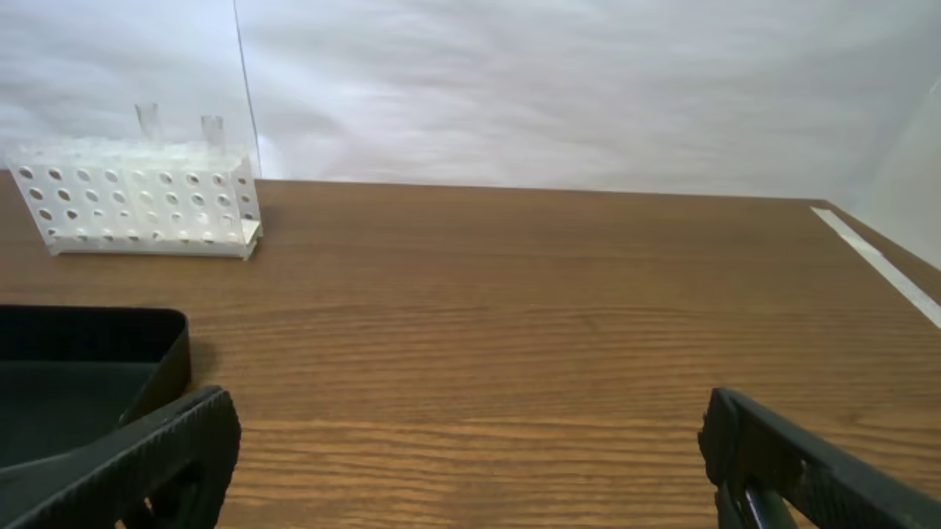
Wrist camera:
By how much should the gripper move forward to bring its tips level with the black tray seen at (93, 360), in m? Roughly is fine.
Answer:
0.15 meters.
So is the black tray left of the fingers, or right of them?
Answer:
Left.
